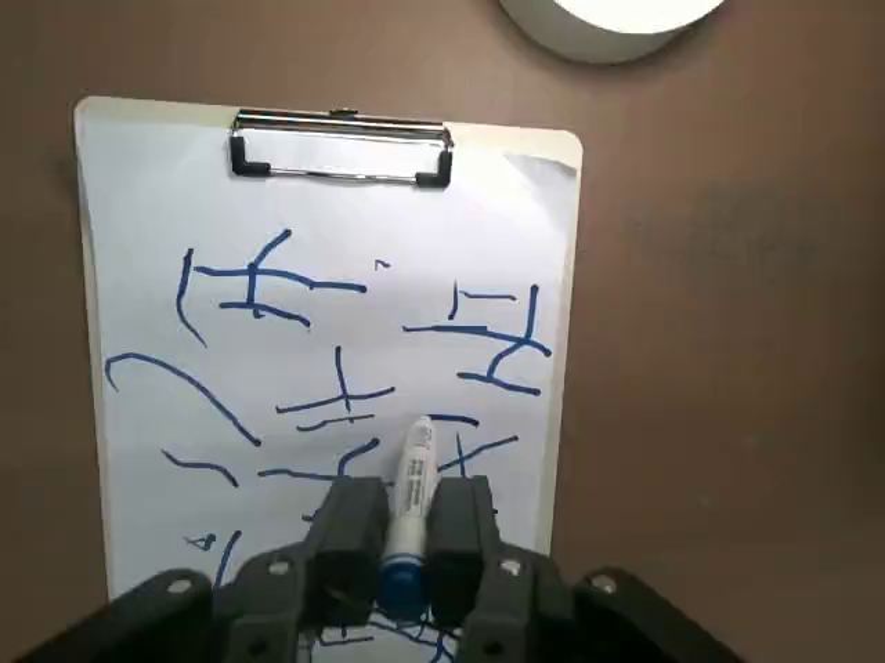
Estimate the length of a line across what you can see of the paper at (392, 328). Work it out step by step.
Real size ≈ 22.0 cm
Opposite edges: (92, 349), (566, 317)
Size in the image = sqrt((566 - 92)^2 + (349 - 317)^2) = 475 px
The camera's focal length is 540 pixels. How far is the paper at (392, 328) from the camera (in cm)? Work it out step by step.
Distance = focal length * real size / size in the image = 540 * 22.0 / 475 = 25.0 cm
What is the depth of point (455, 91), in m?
0.24
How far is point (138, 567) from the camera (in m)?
0.26
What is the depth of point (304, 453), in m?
0.26
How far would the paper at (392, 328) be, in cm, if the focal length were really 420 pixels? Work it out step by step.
Distance = focal length * real size / size in the image = 420 * 22.0 / 475 = 19.5 cm
